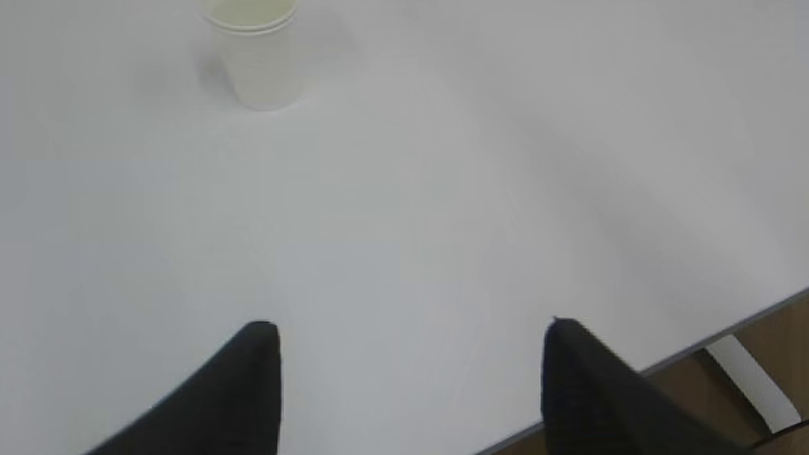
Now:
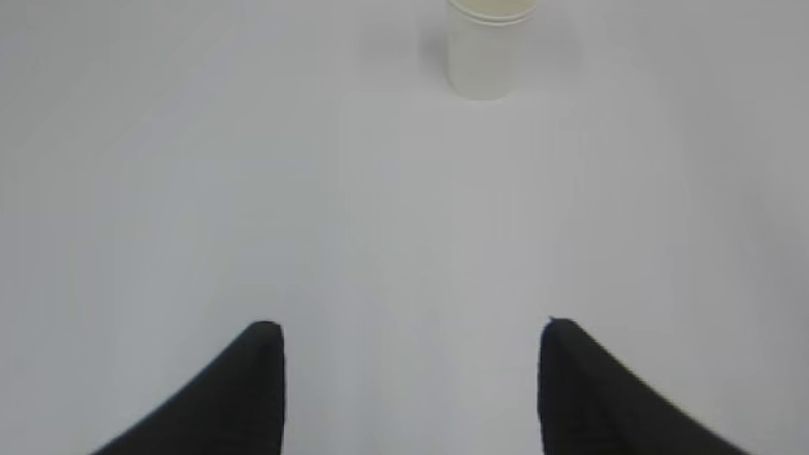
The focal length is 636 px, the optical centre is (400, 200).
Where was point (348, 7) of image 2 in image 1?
[108, 49]
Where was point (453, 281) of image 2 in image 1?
[295, 292]
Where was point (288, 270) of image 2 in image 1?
[119, 338]
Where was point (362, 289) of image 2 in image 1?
[205, 330]
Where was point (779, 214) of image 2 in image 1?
[560, 140]
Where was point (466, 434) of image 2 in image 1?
[347, 432]
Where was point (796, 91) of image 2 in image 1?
[545, 30]
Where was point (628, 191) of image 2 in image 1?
[432, 157]
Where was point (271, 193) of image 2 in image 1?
[77, 265]
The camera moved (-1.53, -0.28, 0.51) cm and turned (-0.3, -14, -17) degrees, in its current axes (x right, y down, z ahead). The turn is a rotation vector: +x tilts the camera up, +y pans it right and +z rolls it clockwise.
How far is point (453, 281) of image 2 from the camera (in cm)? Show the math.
In image 1: (295, 292)
Lens distortion: small
With the camera's turn undone = (295, 292) rotated by (0.3, 14, 17) degrees = (428, 276)
Disparity in x = 428 - 453 = -25 px
Pixels from centre = 428 - 400 = 28 px
Depth = (focal length * move right - pixels from centre * move ahead) / disparity = (636 * (-1.53) - 28 * 0.51) / (-25) = (-973.08 - 14.28) / (-25) = -987.36 / (-25) = 39.5 cm
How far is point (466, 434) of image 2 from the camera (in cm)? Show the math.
In image 1: (347, 432)
Lens distortion: small
With the camera's turn undone = (347, 432) rotated by (0.3, 14, 17) degrees = (436, 425)
Disparity in x = 436 - 466 = -30 px
Pixels from centre = 436 - 400 = 36 px
Depth = (focal length * move right - pixels from centre * move ahead) / disparity = (636 * (-1.53) - 36 * 0.51) / (-30) = (-973.08 - 18.36) / (-30) = -991.44 / (-30) = 33.0 cm
